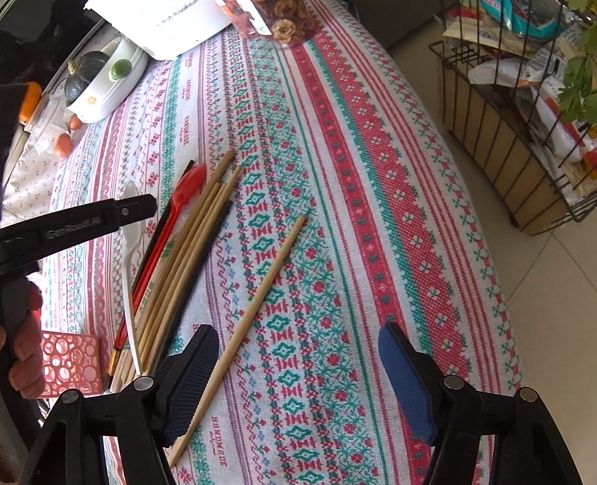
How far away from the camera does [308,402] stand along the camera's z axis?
14.8cm

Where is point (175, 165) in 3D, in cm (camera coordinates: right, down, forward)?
(-12.4, -8.5, 24.6)

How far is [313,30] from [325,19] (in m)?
0.030

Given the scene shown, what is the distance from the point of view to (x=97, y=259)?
0.871 ft

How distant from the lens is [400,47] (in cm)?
51.9

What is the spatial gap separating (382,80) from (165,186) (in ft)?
0.726

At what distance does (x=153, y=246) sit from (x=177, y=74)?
0.823 ft

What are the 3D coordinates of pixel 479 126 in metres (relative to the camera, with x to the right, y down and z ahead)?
(0.262, -0.182, 0.308)

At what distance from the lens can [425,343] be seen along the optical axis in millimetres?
132

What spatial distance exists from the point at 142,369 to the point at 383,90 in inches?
11.94

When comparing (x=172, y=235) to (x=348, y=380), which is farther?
(x=172, y=235)

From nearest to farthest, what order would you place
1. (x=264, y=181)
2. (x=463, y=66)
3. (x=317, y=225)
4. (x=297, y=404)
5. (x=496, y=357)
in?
(x=496, y=357), (x=297, y=404), (x=317, y=225), (x=264, y=181), (x=463, y=66)

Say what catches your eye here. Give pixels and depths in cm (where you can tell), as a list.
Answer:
- red perforated holder (71, 364)
- handle (128, 299): 19.4 cm
- lone wooden chopstick (253, 306): 17.6 cm

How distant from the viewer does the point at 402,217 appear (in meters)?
0.153

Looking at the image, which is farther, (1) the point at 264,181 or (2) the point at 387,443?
(1) the point at 264,181

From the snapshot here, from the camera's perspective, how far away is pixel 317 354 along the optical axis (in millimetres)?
156

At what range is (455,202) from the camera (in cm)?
14.6

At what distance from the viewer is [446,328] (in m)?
0.130
